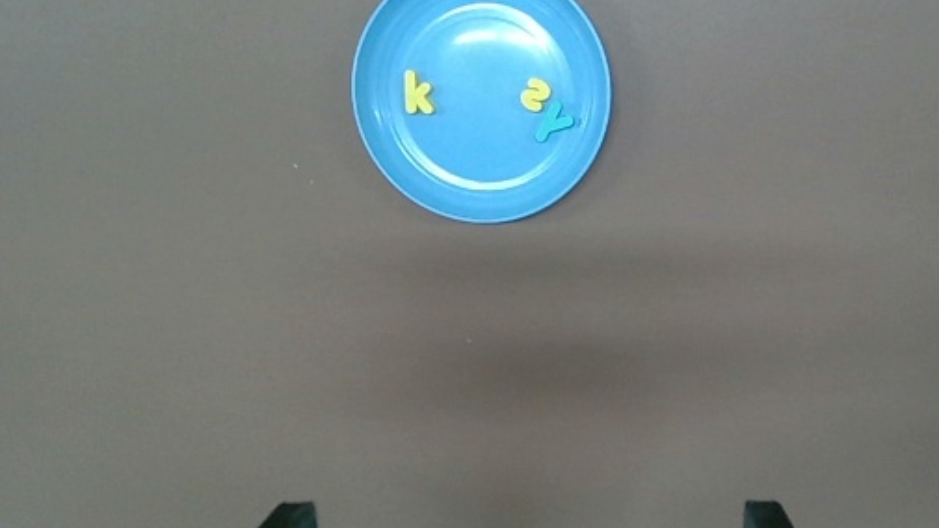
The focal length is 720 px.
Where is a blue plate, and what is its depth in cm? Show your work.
Position in the image: (480, 170)
Edge pixels: (390, 182), (571, 0)
Apparent size = √((571 - 390)² + (182 - 0)²) = 257 px
Real size ≈ 19.8 cm
Depth = focal length · real size / apparent size = 720 · 19.8 / 257 = 55.5 cm
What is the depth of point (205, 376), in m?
0.631
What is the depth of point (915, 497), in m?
0.641
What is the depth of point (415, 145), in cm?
57.4
